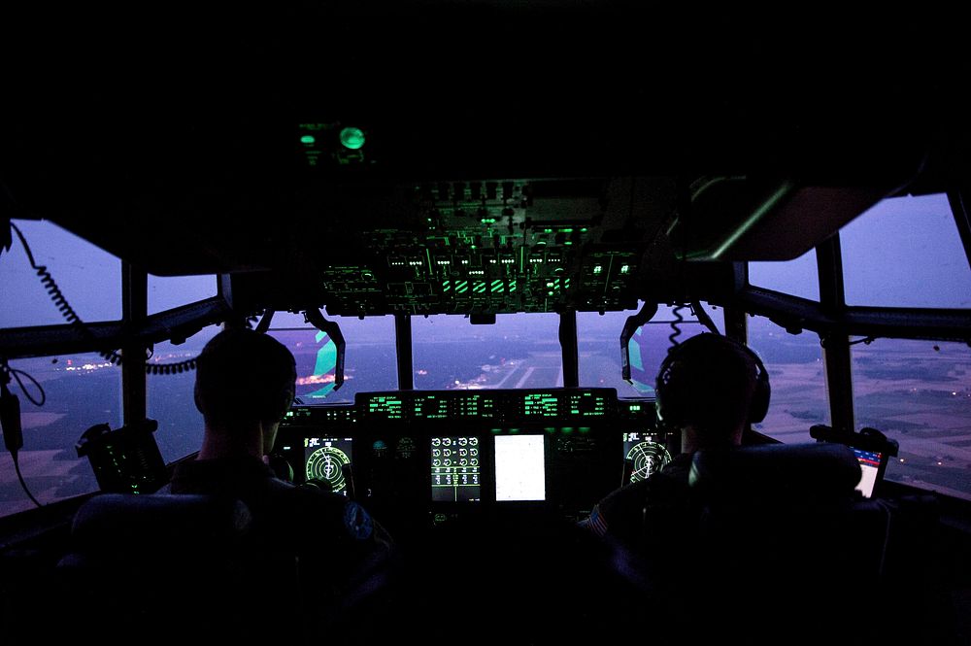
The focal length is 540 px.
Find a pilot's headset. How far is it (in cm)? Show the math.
Pixel: (708, 380)
Edges: (655, 391), (764, 367)
Apparent span = √((764 − 655)² + (391 − 367)²) = 112 px
Actual span ≈ 21.0 cm
Depth = focal length × actual span ÷ apparent span = 540 × 21.0 ÷ 112 = 101.2 cm
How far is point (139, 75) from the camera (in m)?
0.858
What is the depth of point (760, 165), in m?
0.857
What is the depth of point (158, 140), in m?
0.837
